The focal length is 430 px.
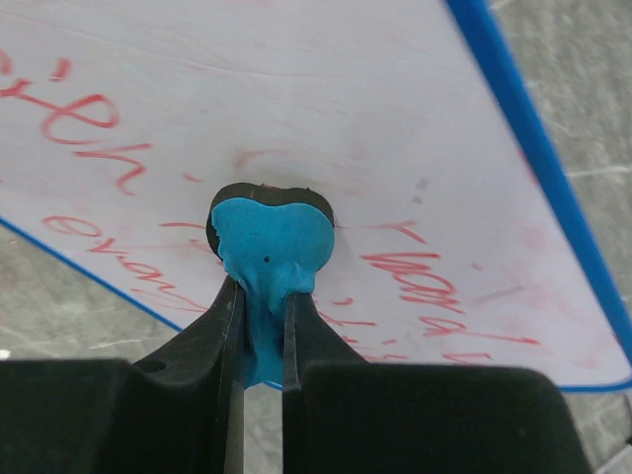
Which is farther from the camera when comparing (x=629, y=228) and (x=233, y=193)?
(x=629, y=228)

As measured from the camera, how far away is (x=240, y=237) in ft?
0.41

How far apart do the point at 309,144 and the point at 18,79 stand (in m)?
0.08

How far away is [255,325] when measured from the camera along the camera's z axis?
129 mm

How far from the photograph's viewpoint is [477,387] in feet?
0.12

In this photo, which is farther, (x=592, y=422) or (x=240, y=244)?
(x=592, y=422)

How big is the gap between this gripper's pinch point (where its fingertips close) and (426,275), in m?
0.06

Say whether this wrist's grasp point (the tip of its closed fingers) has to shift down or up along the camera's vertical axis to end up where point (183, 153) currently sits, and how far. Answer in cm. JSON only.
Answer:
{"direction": "up", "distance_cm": 4.5}

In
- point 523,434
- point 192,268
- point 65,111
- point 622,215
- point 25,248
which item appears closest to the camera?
point 523,434

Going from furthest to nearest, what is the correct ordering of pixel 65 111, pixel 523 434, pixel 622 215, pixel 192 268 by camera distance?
pixel 622 215
pixel 192 268
pixel 65 111
pixel 523 434

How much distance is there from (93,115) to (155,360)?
3.28 inches

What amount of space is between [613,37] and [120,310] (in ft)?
1.42

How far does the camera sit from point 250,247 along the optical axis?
0.12m

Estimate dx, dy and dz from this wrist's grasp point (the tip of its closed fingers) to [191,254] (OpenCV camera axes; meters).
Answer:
(-0.037, -0.011, 0.030)

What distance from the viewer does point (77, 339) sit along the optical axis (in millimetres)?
257

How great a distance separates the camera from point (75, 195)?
153 mm

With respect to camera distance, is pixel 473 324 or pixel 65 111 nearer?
pixel 65 111

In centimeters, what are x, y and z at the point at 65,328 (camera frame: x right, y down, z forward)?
(-15.5, 5.7, 25.4)

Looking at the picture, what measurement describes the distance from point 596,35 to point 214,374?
41.8 cm

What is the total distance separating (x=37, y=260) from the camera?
245mm

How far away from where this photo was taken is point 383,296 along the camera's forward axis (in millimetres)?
183

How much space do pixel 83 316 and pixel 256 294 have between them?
185 millimetres

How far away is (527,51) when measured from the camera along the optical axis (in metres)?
0.34

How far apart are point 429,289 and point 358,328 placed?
4.5cm

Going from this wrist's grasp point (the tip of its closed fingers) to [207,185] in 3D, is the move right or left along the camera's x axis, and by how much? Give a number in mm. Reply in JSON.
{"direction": "left", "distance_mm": 21}

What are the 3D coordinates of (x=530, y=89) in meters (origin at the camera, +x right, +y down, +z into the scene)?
(0.166, -0.115, 0.342)

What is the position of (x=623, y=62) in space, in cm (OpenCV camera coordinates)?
(25.4, -14.4, 36.8)
